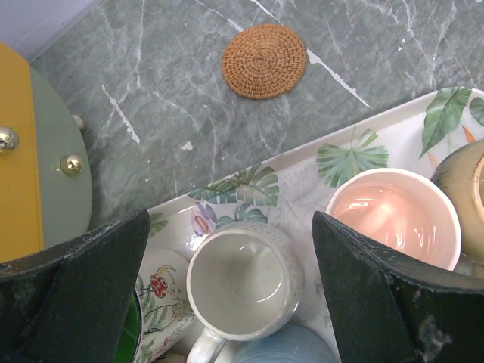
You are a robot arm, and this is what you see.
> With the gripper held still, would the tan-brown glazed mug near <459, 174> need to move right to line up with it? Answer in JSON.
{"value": false}
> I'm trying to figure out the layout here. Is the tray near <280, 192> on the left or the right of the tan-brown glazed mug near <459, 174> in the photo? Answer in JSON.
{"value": "left"}
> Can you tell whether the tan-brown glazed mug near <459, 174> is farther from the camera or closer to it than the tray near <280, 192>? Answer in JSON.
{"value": "closer"}
